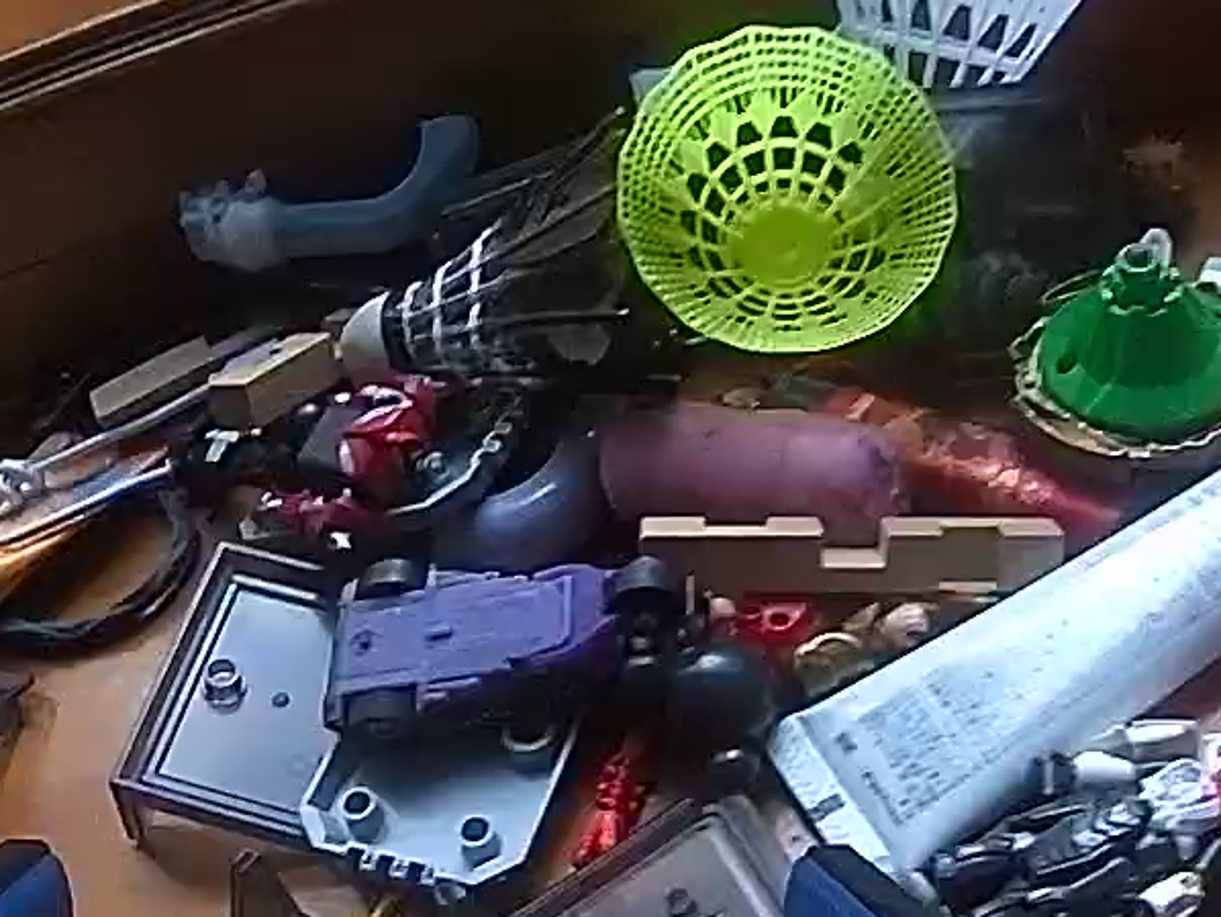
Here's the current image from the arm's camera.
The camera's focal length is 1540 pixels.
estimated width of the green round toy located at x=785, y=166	2.5 inches.
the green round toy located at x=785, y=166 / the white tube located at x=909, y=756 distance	4.2 inches.
